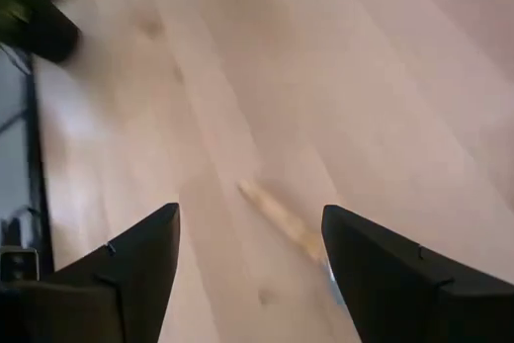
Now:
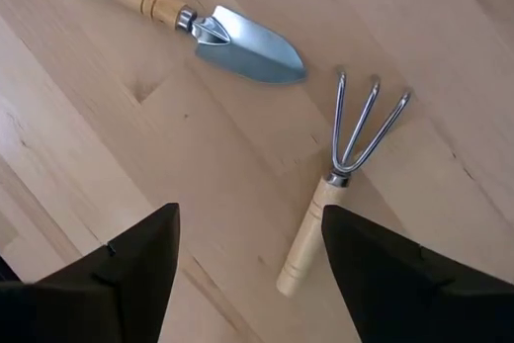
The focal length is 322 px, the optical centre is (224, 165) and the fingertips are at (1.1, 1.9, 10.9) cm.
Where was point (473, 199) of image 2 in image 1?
out of view
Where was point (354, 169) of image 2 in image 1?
out of view
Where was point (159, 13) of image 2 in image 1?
[308, 248]
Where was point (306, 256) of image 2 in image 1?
out of view
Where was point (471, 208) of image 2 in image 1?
out of view
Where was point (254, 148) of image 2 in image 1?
out of view
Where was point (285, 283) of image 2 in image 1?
out of view
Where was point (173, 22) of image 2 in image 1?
[319, 262]
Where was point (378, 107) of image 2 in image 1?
out of view
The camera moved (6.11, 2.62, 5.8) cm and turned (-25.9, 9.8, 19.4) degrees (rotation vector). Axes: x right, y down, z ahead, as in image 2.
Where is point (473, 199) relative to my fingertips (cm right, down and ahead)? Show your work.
Match in image 1: out of view, so can't triangulate
Estimated depth ≈ 18.4 cm
Right of the camera ≈ 14.5 cm
Down from the camera ≈ 2.0 cm
Offset = (right, down, depth) − fingertips = (14.5, 2.0, 18.4) − (1.1, 1.9, 10.9) = (13.4, 0.1, 7.5) cm
If I closed now, would that point be between the fingertips? no
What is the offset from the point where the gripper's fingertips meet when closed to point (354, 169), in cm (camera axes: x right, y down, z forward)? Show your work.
Match in image 1: out of view, so can't triangulate
Estimated depth ≈ 18.2 cm
Right of the camera = (x − centre x) × depth ÷ focal length = (354 − 224) × 18.2 ÷ 322 = 7.3 cm
Down from the camera = (y − centre y) × depth ÷ focal length = (169 − 165) × 18.2 ÷ 322 = 0.2 cm
Offset = (right, down, depth) − fingertips = (7.3, 0.2, 18.2) − (1.1, 1.9, 10.9) = (6.2, -1.7, 7.3) cm
If I closed now, would that point be between the fingertips? no
